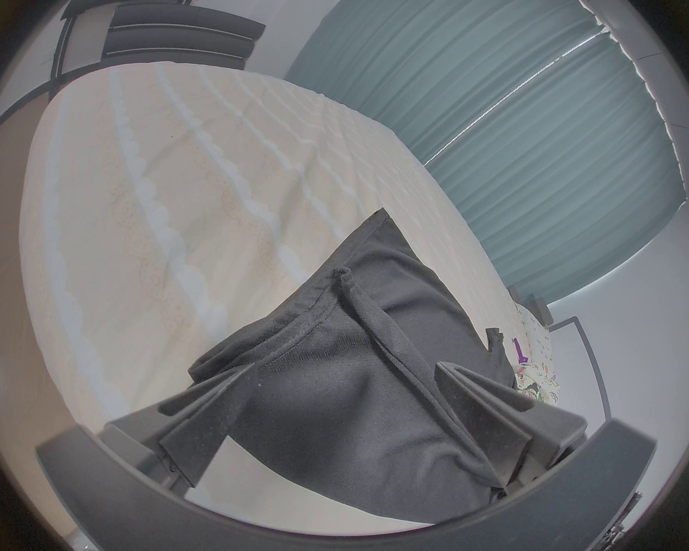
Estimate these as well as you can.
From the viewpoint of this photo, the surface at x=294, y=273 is 6.0 inches away.
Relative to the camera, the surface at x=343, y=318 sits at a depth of 5.9 inches.
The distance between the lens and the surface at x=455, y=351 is 9.6 inches.
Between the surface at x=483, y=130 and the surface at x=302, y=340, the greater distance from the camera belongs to the surface at x=483, y=130.
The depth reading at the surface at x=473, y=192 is 48.6 inches.
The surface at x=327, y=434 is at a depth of 3.9 inches.
